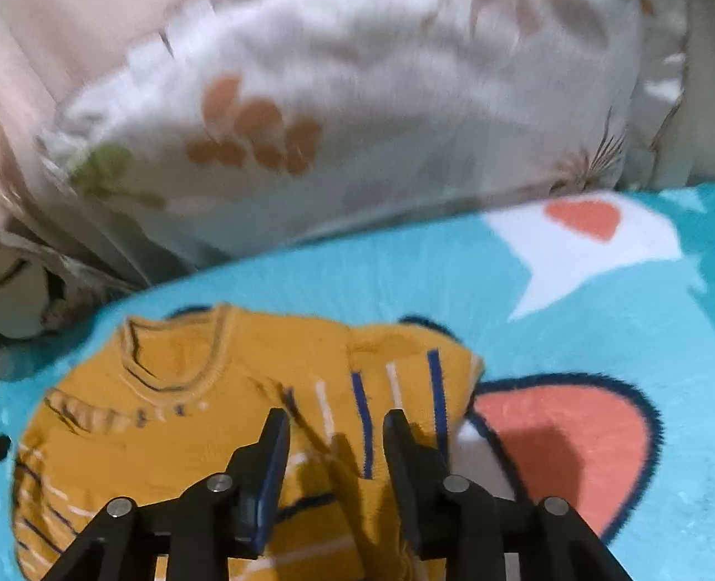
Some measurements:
Is it the case that the spot at pixel column 238, row 372 is closer to the camera than the spot at pixel column 574, row 423? True or false?
False.
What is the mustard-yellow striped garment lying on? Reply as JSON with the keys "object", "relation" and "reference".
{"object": "mustard-yellow striped garment", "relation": "on", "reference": "turquoise blanket"}
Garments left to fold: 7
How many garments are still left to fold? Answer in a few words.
7 garments
Does the spot at pixel column 253, row 413 sit beyond the 0.26 m mark from the camera? True or false?
False.
The spot at pixel column 276, row 241 vs the floral pillow @ column 340, row 114, which is nearer the lens?
The floral pillow @ column 340, row 114.
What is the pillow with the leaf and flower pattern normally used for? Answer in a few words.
Resting the head on
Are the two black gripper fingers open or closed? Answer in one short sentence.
The gripper fingers are open.
